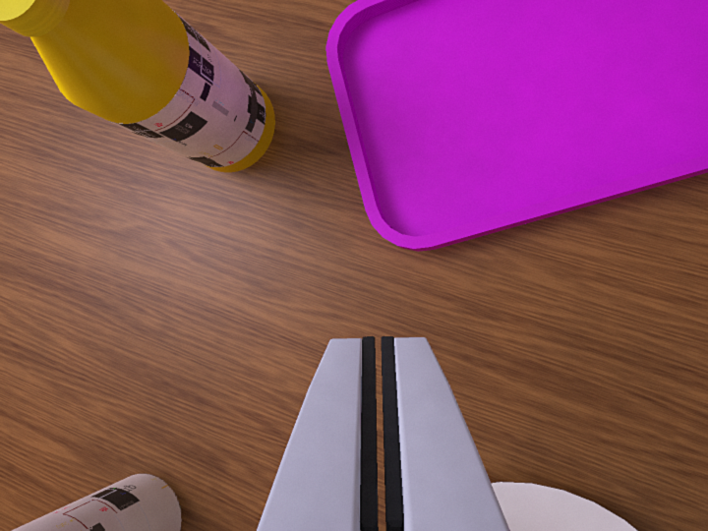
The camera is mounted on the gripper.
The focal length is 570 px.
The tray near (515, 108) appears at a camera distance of 322mm.
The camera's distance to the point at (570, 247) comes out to 312mm.
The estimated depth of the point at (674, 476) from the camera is 292mm.
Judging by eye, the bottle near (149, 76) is 245mm from the camera.
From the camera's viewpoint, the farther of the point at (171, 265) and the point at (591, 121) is the point at (171, 265).
